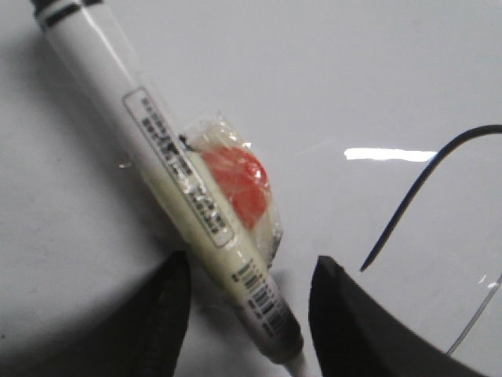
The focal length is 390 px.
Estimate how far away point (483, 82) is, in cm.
15.0
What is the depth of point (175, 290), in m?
0.091
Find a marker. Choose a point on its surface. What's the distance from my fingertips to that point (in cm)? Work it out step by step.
Where the fingertips would meet: at (250, 282), depth: about 11.6 cm
Marker: at (82, 31), depth: about 8.3 cm
Ahead = object depth - fingertip depth = 8.3 - 11.6 = -3.3 cm
Right of the fingertips: about -3.6 cm
Down from the fingertips: about -6.3 cm
Total distance = sqrt(ahead^2 + right^2 + down^2) = sqrt((-3.3)^2 + (-3.6)^2 + (-6.3)^2) = 8.0 cm
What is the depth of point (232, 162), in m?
0.112
